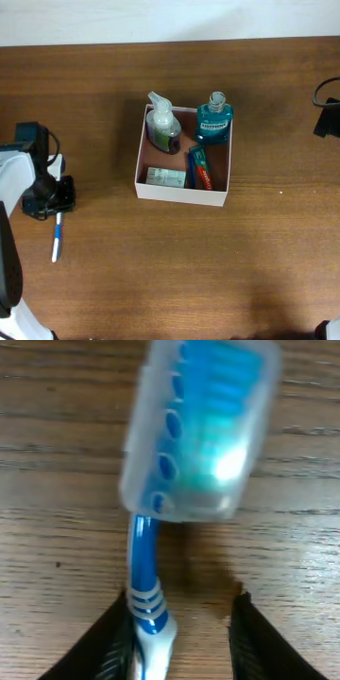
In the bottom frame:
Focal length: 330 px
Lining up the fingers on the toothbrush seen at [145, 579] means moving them 0.9 cm left and 1.6 cm up.
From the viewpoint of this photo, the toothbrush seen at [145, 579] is 8.4 cm away.
